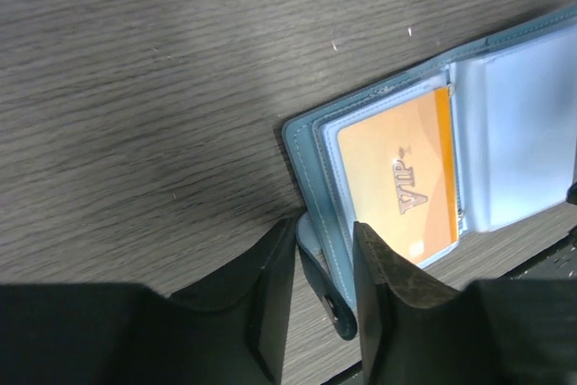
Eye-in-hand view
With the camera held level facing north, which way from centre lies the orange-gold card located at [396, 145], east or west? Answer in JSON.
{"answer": "east"}
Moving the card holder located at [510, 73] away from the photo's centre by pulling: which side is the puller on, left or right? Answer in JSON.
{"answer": "right"}
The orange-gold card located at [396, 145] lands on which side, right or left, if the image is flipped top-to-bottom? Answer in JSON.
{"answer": "right"}
